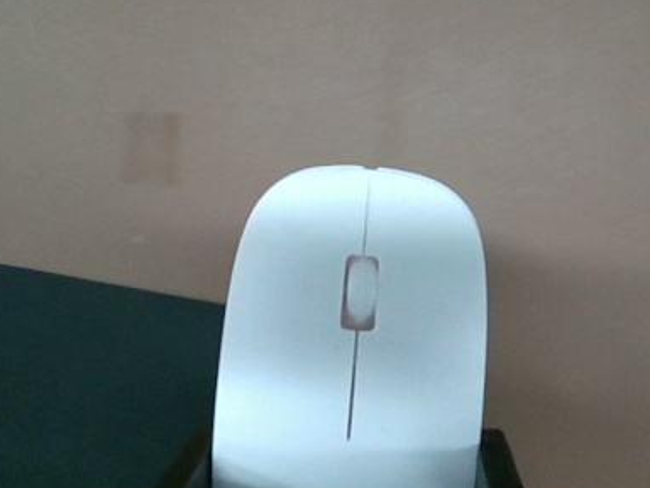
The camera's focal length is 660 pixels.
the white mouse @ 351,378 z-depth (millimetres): 142
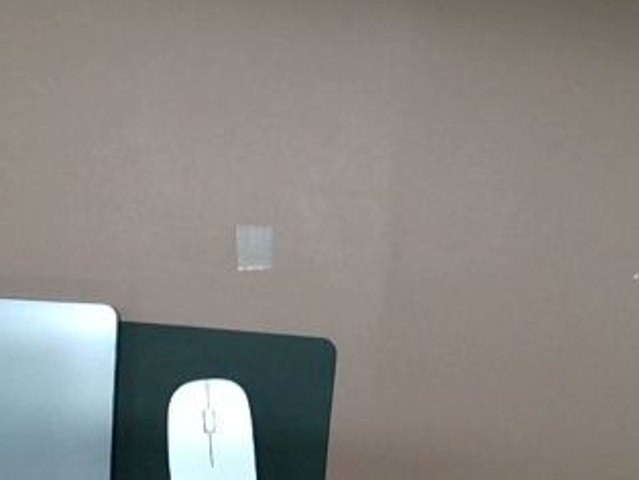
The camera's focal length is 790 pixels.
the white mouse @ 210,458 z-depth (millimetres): 508
